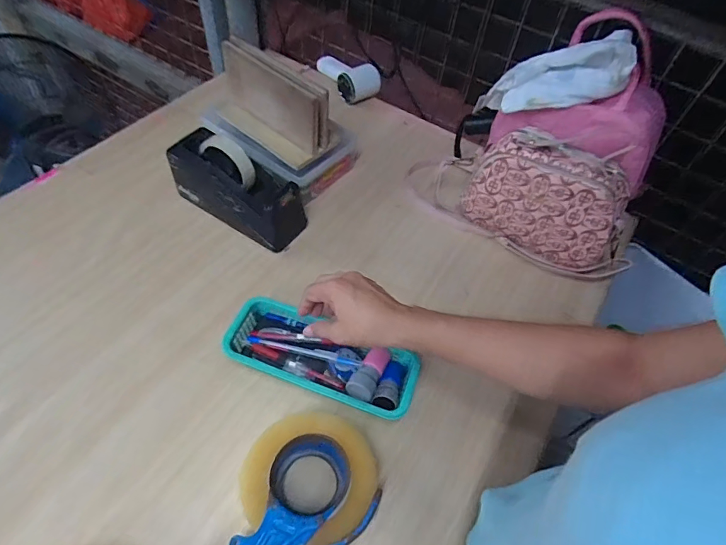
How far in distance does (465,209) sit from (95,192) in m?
0.613

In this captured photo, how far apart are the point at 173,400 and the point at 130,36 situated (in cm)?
121.8

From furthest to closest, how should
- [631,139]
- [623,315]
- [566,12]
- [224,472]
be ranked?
[623,315] > [566,12] > [631,139] > [224,472]

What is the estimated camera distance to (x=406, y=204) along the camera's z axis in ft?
2.528

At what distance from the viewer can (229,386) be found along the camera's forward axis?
1.834 feet

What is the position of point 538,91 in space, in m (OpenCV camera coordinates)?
(0.262, -0.270, 0.678)

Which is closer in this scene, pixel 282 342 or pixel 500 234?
pixel 282 342

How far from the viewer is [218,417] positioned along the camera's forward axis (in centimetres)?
53.9

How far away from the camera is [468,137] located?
2.906 ft

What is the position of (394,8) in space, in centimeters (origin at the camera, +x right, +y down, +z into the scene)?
(5.8, -49.3, 84.8)

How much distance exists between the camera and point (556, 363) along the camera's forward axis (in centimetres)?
39.6

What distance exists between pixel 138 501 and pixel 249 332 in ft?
0.687

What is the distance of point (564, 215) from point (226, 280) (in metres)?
0.485

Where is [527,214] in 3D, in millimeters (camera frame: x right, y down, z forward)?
(244, -87, 674)

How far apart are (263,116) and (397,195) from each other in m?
0.258

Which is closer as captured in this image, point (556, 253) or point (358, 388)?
point (358, 388)

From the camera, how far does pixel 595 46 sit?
0.638 metres

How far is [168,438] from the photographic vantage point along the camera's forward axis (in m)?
0.523

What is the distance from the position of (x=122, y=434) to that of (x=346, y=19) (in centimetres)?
85.0

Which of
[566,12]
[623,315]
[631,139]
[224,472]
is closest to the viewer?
[224,472]

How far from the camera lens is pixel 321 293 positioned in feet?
1.542

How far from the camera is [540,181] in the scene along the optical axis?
0.625 metres

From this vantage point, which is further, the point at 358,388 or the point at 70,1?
the point at 70,1
